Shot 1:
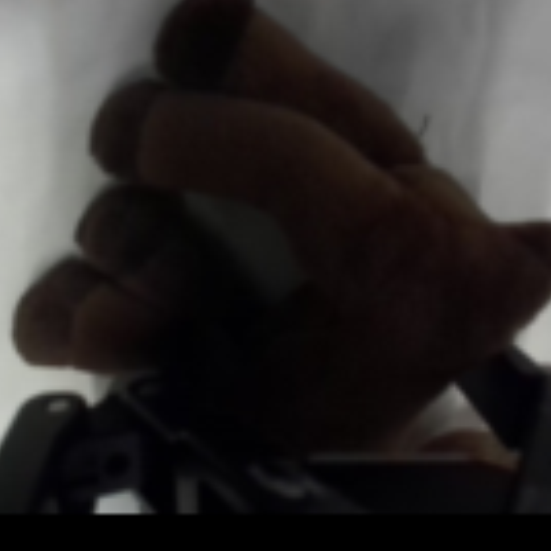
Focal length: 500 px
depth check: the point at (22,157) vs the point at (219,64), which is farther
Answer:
point at (22,157)
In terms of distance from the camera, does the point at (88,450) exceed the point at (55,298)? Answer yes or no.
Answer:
No
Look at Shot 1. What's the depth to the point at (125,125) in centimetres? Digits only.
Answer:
12.9
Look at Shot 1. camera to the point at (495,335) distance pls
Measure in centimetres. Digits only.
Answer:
11.6
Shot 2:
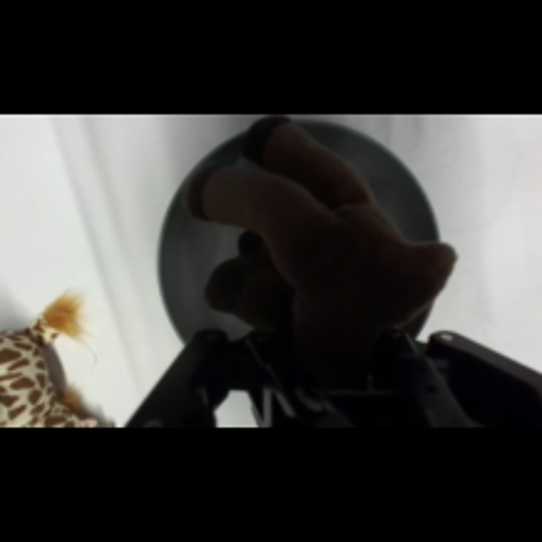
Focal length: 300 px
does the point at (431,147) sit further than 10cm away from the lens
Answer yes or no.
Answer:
Yes
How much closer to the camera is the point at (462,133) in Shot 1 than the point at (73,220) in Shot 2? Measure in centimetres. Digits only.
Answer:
7.3
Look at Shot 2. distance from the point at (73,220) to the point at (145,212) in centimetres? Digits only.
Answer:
5.7
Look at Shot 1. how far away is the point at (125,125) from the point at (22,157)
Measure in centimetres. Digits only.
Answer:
4.3
